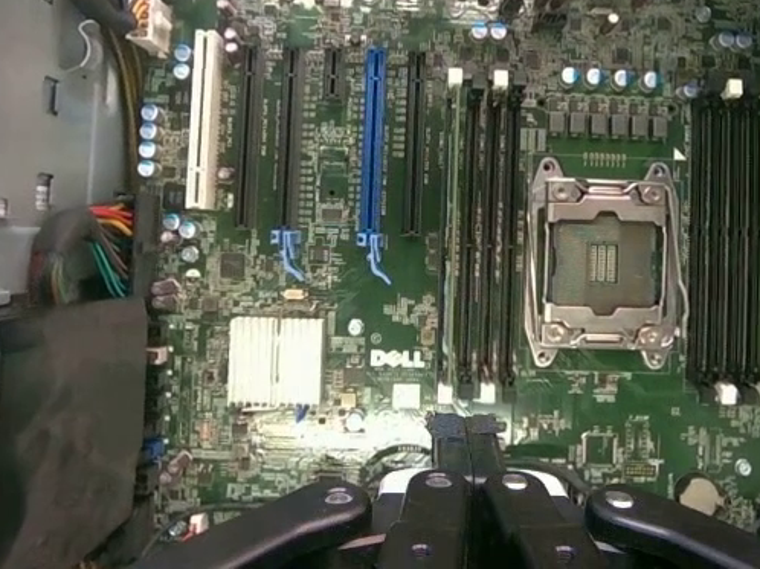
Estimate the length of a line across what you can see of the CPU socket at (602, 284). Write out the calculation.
Real size ~ 8.3 cm
Edges: (602, 180), (602, 348)
Size in the image = 348 - 180 = 168 px
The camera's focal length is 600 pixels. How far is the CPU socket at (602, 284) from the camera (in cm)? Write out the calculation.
Depth = focal length * real size / size in the image = 600 * 8.3 / 168 = 29.6 cm
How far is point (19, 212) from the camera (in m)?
0.223
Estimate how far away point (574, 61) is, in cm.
30.8
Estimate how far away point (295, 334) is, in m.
0.291
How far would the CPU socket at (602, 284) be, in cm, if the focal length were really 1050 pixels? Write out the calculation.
Depth = focal length * real size / size in the image = 1050 * 8.3 / 168 = 51.9 cm
